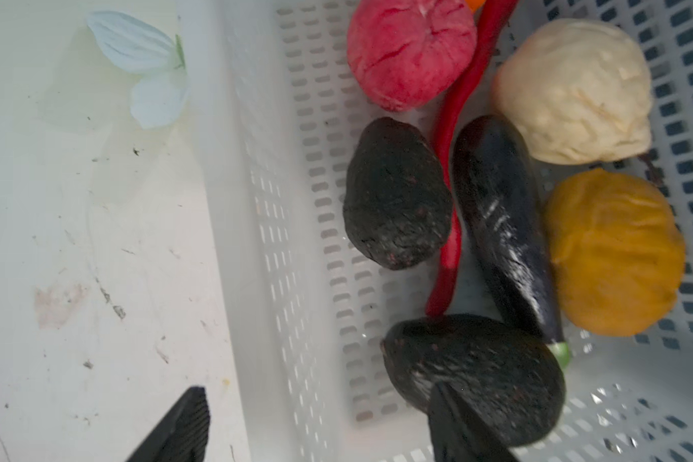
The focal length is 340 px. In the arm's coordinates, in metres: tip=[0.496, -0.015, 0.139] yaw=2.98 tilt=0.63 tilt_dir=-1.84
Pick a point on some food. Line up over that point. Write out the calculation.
Food: pixel (410, 36)
Where the gripper would land: (295, 326)
Error right in the picture ≈ 0.056 m
Error up in the picture ≈ 0.143 m
Picture right, in the arm's axes = (cos(yaw), sin(yaw)) = (cos(2.98), sin(2.98)) = (-0.987, 0.161)
Picture up, in the arm's axes = (-sin(yaw), cos(yaw)) = (-0.161, -0.987)
Move = error right × picture right + error up × picture up = 0.056 × (-0.987, 0.161) + 0.143 × (-0.161, -0.987) = (-0.078, -0.132) m
Goal = tip + move = (0.496, -0.015) + (-0.078, -0.132) = (0.418, -0.147) m
Distance to move = √((-0.078)² + (-0.132)²) = 0.153 m
Lined up to begin with (within 0.02 m)? 0.153 ≥ 0.02, so no
